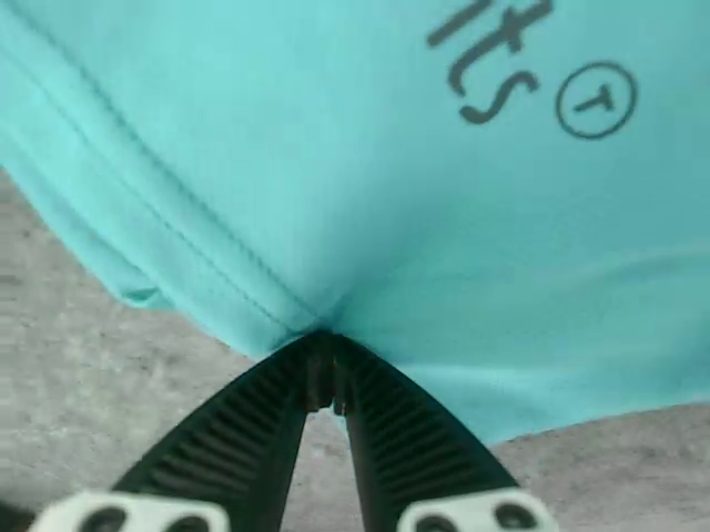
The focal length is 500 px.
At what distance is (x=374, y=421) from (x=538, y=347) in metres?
0.06

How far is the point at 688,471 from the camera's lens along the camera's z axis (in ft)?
0.54

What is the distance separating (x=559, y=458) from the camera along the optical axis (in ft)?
0.54

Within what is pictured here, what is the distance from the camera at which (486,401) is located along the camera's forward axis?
145 mm

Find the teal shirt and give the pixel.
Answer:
[334, 166]

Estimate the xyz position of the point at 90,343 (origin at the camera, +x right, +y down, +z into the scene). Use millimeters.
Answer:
(-83, 23, 152)

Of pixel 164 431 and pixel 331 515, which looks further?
pixel 331 515

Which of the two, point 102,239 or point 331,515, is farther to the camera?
point 331,515

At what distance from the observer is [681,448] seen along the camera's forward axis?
6.12 inches

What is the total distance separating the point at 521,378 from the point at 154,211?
10.4cm

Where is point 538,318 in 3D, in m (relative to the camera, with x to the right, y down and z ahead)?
(0.043, 0.013, 0.126)

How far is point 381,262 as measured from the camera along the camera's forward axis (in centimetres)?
12.0

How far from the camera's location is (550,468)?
16.9cm

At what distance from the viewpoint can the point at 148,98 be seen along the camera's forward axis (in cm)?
10.5

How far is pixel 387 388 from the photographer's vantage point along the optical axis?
10.3cm

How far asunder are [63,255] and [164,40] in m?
0.07

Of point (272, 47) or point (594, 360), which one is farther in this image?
point (594, 360)

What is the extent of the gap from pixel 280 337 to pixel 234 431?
4.4 cm
